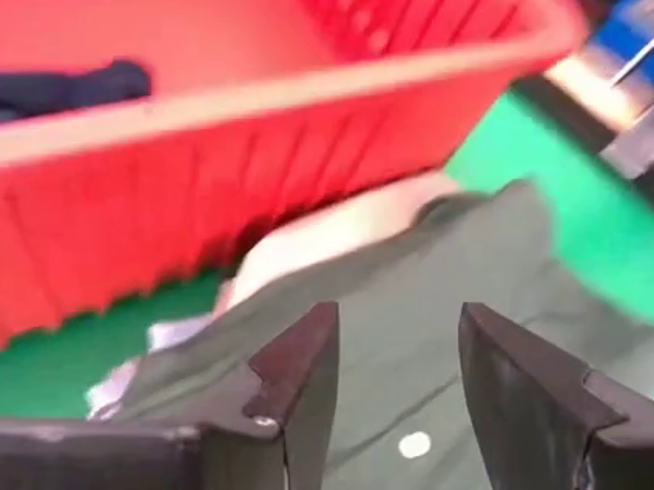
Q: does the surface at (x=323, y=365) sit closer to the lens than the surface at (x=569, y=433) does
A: No
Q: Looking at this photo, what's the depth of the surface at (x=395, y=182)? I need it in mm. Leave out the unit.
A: 407
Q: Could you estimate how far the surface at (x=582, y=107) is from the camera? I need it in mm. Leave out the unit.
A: 660
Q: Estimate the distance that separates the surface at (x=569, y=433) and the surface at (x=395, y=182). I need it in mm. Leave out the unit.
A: 356
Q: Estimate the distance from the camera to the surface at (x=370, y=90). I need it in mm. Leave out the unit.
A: 240
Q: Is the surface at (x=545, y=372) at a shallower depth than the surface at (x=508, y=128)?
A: Yes
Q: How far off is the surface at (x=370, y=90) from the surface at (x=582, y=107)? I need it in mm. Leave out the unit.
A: 542
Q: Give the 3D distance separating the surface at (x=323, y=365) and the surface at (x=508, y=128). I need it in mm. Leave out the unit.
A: 584
